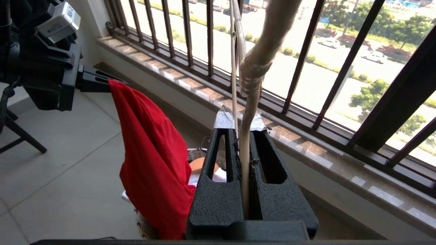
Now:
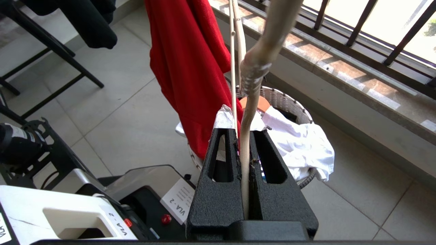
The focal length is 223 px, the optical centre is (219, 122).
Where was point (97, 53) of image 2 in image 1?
[45, 118]
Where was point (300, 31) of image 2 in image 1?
[243, 101]
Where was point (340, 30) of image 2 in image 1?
[275, 101]
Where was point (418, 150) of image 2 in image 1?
[354, 204]
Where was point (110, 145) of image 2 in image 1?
[43, 218]
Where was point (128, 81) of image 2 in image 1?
[76, 146]
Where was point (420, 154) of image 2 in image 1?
[356, 208]
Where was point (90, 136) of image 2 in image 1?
[18, 210]
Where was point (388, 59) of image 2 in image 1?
[315, 125]
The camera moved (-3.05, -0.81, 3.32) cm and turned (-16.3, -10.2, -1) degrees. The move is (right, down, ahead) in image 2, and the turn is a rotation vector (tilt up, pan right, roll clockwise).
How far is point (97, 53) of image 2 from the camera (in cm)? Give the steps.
Match in image 1: (45, 118)
Lens distortion: small
Corrected for the turn = (45, 118) rotated by (16.3, 10.2, 1) degrees = (96, 54)
Parallax in x = 96 - 97 = -1 px, too small to triangulate
Depth by eye ≈ 139.9 cm
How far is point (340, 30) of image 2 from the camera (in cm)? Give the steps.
Match in image 1: (275, 101)
Lens distortion: small
Corrected for the turn = (275, 101) rotated by (16.3, 10.2, 1) degrees = (327, 31)
Parallax in x = 327 - 340 = -13 px
Pixels from centre = 327 - 219 = 108 px
Depth = (focal length × move right - pixels from centre × move ahead) / parallax = (223 × (-3.05) - 108 × 3.32) / (-13) = (-680.15 - 358.56) / (-13) = -1038.71 / (-13) = 79.9 cm
